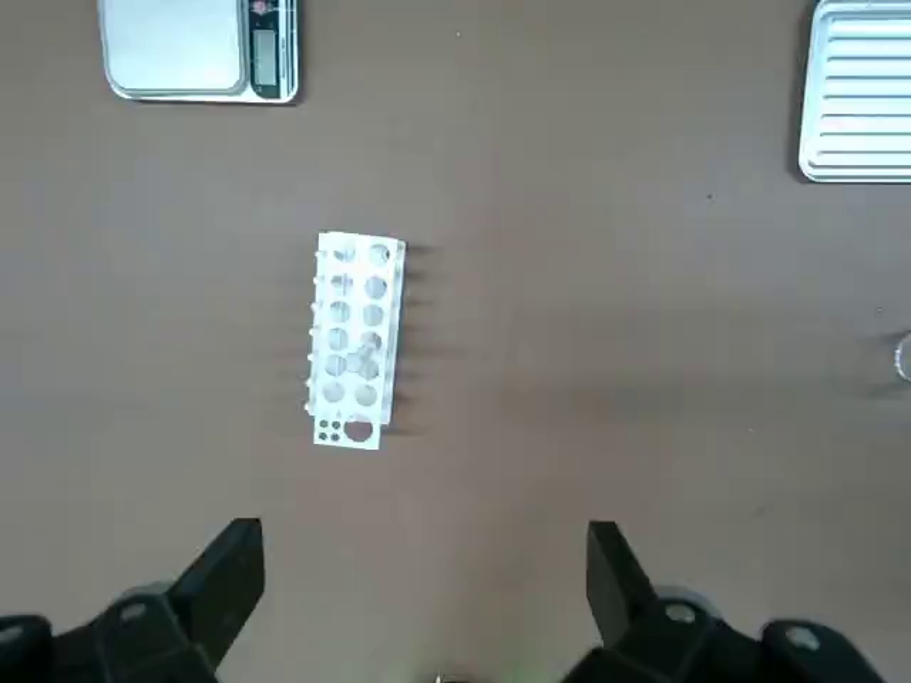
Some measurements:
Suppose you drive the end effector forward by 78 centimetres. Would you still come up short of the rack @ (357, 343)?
No.
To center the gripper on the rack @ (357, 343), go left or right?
Left!
